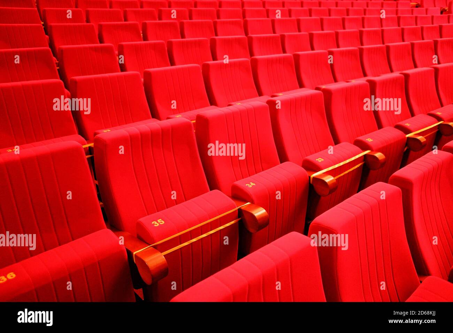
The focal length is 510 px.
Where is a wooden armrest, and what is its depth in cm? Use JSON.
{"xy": [143, 260], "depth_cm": 184.7}
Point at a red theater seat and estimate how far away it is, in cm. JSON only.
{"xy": [166, 200], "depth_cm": 230.1}
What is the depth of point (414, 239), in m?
2.053
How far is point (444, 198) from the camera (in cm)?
224.6
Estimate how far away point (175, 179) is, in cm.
234.3
